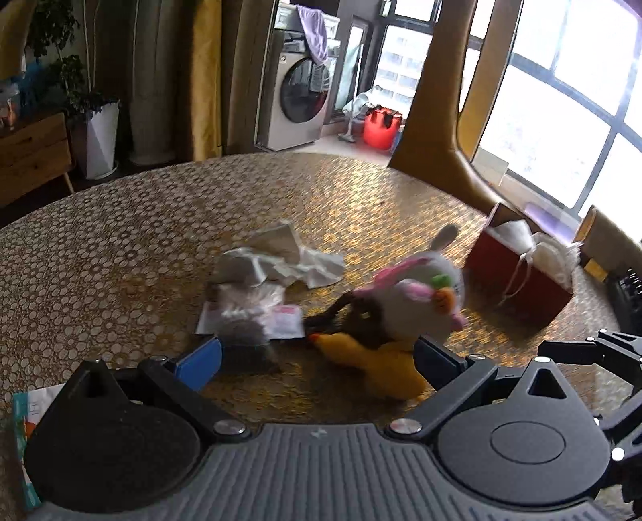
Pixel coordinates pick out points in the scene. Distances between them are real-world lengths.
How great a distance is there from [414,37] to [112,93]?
7.608 feet

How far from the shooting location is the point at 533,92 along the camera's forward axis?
1.558 m

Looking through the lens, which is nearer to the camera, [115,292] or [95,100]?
[115,292]

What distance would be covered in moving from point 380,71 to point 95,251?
275.6 centimetres

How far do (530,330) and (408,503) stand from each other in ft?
1.331

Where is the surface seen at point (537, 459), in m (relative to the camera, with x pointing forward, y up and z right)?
(0.035, -0.035, 0.040)

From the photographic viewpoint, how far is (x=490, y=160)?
6.049 ft

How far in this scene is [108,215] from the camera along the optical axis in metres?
0.347

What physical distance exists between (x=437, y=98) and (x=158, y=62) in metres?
1.269

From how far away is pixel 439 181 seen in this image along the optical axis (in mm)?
794

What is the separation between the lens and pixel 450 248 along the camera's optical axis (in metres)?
0.430

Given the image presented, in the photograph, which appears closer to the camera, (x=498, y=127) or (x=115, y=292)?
(x=115, y=292)

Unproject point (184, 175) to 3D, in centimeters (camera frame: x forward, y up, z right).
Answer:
(45.6, 15.4, -22.6)

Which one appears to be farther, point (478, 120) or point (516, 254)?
point (478, 120)

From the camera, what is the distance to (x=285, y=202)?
0.441m

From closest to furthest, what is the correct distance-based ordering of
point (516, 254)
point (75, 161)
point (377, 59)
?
point (516, 254)
point (75, 161)
point (377, 59)

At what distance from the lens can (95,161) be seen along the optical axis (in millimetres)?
1154

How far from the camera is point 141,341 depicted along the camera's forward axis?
0.763ft

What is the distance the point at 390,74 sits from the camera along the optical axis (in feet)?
7.303

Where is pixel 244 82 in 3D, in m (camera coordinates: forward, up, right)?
(1.279, 0.932, -0.371)

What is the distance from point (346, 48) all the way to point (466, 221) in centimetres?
204.3

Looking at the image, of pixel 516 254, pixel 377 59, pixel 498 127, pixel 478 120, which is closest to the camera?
pixel 516 254

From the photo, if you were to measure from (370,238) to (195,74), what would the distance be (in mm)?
1276
